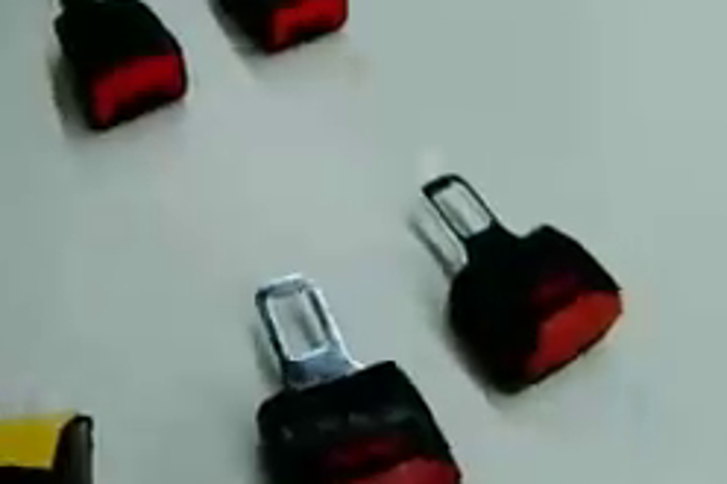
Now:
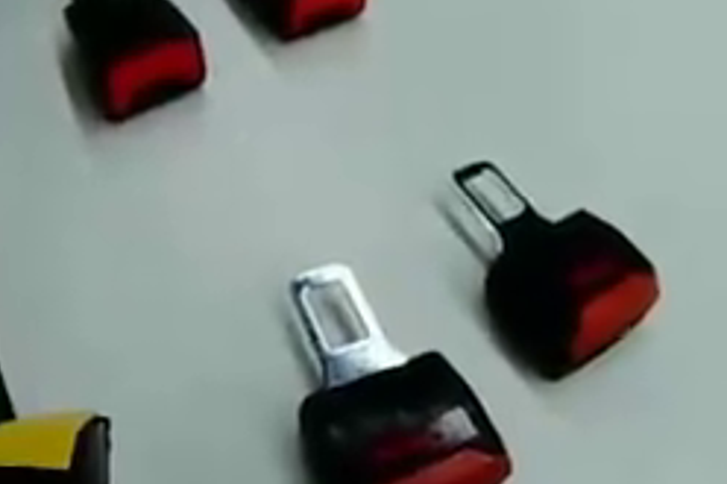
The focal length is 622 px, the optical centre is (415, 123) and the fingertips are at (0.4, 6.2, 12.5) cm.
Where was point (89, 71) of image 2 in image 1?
[76, 82]
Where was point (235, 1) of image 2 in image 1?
[222, 13]
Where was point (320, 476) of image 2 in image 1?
[277, 479]
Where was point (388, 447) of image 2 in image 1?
[342, 452]
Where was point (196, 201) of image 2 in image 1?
[174, 209]
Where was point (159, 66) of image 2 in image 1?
[142, 77]
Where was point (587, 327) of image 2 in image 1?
[547, 342]
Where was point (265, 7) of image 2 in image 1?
[250, 19]
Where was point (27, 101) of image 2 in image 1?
[17, 109]
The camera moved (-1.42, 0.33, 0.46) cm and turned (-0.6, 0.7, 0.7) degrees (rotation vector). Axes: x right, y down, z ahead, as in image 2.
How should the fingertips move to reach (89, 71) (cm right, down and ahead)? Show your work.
Match in image 1: (76, 82)
Lens distortion: too large to triangulate
Estimated depth: about 24.3 cm
Right of the camera: about -14.1 cm
Down from the camera: about -2.2 cm
From the fingertips = (right, down, depth) - fingertips = (-14.1, -2.2, 24.3) - (0.4, 6.2, 12.5) = (-14.5, -8.4, 11.8) cm
Between the fingers? no
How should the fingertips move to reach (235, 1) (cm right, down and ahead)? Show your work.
Match in image 1: (222, 13)
Lens distortion: too large to triangulate
Estimated depth: about 32.4 cm
Right of the camera: about -9.7 cm
Down from the camera: about -6.6 cm
From the fingertips = (right, down, depth) - fingertips = (-9.7, -6.6, 32.4) - (0.4, 6.2, 12.5) = (-10.1, -12.8, 19.9) cm
Between the fingers? no
